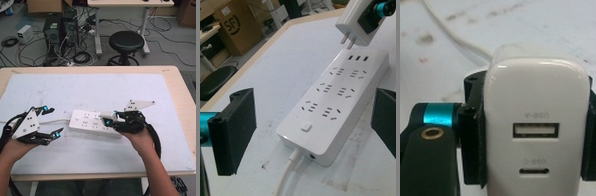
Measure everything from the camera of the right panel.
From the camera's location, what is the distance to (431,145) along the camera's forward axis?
0.225 feet

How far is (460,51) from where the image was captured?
346 mm

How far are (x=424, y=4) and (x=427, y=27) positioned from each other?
98 millimetres

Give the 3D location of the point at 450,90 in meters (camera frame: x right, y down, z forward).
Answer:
(-0.054, -0.008, 0.292)

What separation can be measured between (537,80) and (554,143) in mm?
22

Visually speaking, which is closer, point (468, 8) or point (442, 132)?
point (442, 132)

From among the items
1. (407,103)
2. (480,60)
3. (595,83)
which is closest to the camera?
(595,83)

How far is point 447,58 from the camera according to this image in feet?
1.114

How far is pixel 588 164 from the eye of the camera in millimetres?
84

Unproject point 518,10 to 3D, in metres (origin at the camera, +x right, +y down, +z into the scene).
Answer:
(0.032, -0.136, 0.402)

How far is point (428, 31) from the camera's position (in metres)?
0.406

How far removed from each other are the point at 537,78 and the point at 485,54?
9.72 inches

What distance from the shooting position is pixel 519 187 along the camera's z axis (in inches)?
3.44

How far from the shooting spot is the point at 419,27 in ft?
1.384

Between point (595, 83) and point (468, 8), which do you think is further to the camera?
point (468, 8)

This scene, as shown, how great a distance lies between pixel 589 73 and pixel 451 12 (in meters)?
0.274

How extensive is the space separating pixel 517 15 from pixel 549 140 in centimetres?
33.8

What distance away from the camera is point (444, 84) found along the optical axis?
0.301 m

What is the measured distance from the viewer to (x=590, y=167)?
8.5 centimetres

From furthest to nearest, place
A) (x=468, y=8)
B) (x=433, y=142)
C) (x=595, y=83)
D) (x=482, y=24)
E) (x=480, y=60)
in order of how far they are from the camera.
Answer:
(x=468, y=8), (x=482, y=24), (x=480, y=60), (x=595, y=83), (x=433, y=142)

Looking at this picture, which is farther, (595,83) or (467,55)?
(467,55)

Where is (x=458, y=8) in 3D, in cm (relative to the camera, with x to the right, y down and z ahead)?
(-6.7, -15.3, 44.6)
